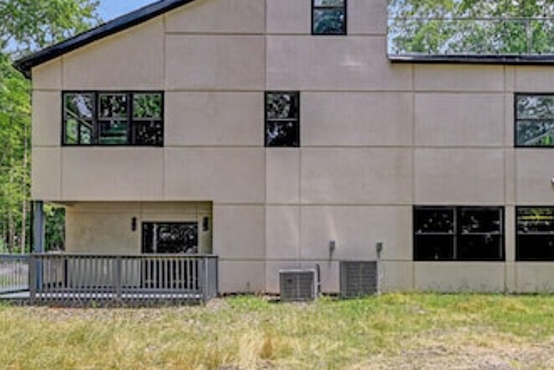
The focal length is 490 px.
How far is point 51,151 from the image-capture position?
12989mm

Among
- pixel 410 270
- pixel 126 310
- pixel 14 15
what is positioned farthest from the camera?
pixel 14 15

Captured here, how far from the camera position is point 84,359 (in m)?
6.01

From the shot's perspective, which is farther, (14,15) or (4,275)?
(14,15)

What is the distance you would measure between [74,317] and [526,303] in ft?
32.5

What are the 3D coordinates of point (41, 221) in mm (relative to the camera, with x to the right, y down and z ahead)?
(-6164, 1019, 12883)

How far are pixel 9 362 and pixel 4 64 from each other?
19112mm

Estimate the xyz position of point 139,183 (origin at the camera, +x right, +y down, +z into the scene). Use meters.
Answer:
(-3.58, 0.02, 12.99)

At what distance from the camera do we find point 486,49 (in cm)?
1407

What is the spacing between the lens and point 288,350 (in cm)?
662

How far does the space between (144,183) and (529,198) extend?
10223 mm

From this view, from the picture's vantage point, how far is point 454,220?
1319 centimetres

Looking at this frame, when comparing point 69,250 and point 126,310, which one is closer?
point 126,310

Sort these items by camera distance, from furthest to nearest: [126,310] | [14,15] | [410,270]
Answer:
[14,15] > [410,270] > [126,310]

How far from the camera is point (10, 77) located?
72.3ft

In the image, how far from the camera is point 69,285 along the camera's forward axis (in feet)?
37.7

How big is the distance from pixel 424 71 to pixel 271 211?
5.52 metres

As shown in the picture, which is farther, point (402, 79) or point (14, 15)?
point (14, 15)

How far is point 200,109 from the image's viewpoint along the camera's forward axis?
43.4ft

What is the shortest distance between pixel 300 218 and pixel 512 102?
6.50 metres

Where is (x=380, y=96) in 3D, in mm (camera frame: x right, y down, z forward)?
(2755, -2271, 13453)

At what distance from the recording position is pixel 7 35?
2273 cm

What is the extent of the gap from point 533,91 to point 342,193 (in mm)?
5849
